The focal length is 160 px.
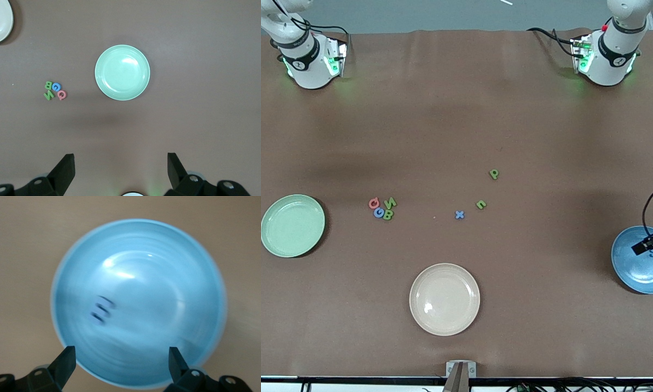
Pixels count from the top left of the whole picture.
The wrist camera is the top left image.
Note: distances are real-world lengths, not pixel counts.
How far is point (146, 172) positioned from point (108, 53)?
506 mm

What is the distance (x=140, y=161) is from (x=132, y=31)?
1.677 ft

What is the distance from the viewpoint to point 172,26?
0.558 metres

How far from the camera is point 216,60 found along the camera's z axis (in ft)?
1.889

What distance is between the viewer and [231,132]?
2.056 ft

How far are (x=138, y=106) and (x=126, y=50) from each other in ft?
0.699

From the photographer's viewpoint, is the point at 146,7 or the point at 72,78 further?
the point at 72,78

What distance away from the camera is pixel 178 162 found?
128 mm

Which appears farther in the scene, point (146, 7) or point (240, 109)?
point (240, 109)

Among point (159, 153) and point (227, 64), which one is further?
point (159, 153)

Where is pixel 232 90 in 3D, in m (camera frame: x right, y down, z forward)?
(0.387, -0.030, 0.595)

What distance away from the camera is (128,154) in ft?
2.145

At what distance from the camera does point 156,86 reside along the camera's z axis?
1.964 ft

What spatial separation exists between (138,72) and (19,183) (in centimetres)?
71.0

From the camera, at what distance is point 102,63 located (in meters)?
0.574

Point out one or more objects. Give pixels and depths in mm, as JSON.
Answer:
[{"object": "mint plate", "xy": [122, 72], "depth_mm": 588}]

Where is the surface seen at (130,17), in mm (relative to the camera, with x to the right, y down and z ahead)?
(-3, -286, 555)

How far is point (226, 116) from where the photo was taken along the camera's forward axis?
0.615 metres
